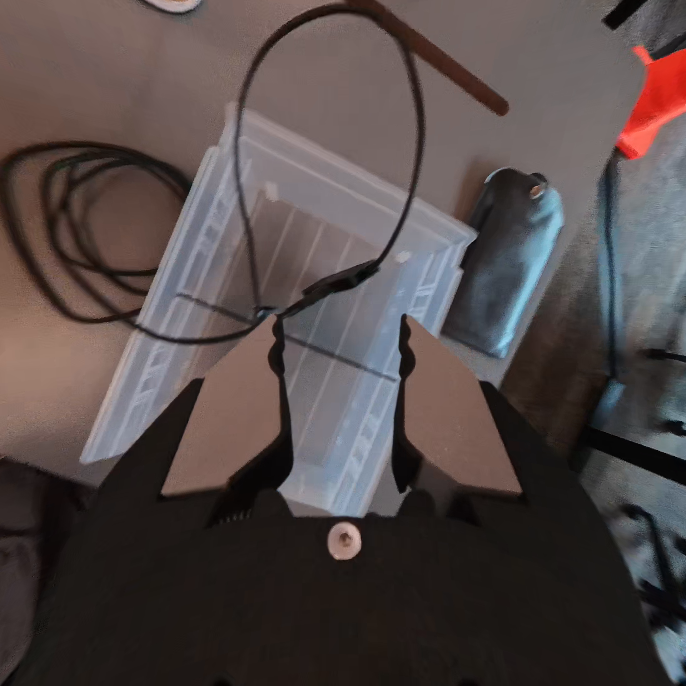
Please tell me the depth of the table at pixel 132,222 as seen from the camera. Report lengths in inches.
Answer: around 11.4 in
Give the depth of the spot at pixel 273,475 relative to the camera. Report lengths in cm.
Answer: around 7.1 cm
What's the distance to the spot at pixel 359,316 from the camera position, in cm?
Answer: around 33.2 cm
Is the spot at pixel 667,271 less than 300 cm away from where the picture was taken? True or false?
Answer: true
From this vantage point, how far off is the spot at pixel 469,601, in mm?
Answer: around 43 mm
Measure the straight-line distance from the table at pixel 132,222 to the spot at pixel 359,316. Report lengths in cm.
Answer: around 25.1 cm
